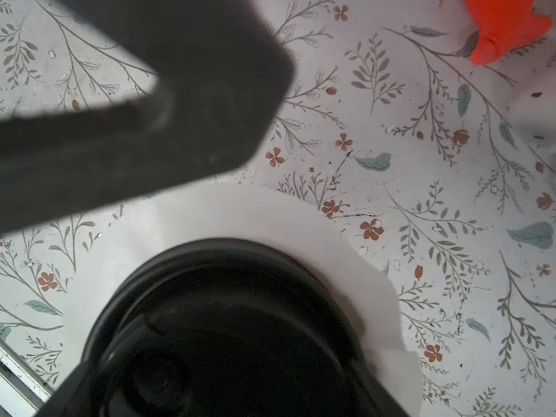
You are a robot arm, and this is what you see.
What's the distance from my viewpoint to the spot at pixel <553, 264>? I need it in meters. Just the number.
0.311

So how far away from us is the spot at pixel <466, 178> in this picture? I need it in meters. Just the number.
0.296

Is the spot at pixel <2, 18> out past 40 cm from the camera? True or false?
False

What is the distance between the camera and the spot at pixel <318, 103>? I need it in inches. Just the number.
10.7

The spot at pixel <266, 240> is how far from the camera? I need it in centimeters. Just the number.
10.0

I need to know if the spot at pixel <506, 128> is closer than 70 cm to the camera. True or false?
True

